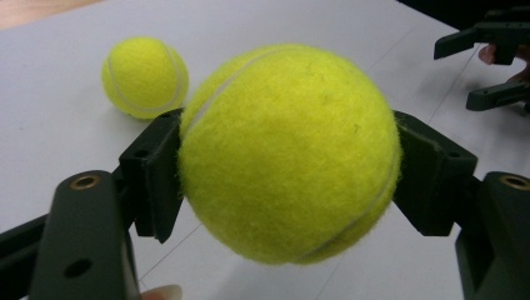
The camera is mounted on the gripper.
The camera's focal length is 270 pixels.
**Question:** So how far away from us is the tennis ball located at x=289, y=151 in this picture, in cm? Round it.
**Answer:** 7 centimetres from the camera.

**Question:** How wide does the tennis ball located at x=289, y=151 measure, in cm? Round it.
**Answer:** I'd put it at 7 centimetres.

